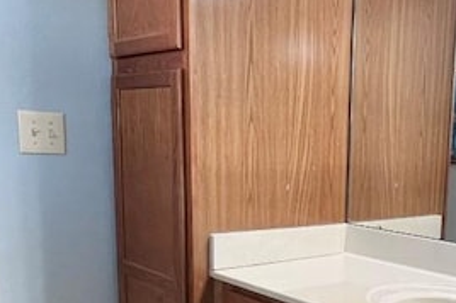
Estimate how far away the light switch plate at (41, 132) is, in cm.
160.4
